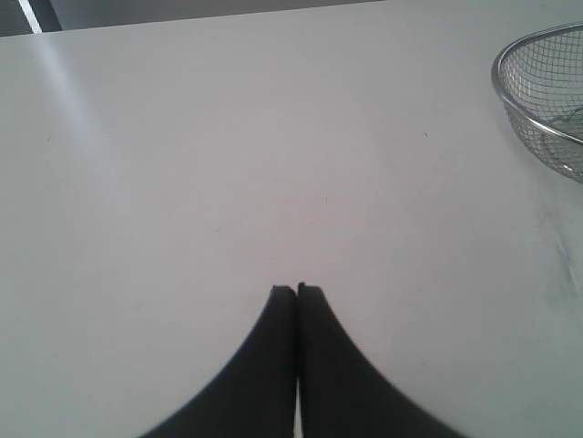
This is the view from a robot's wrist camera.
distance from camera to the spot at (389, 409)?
6.6 centimeters
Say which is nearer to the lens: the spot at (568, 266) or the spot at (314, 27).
the spot at (568, 266)
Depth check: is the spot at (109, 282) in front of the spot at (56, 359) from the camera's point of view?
no
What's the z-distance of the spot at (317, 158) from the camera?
37.6 centimeters
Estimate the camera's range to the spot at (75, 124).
44.1 centimeters
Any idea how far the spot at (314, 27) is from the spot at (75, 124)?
33.3 centimeters
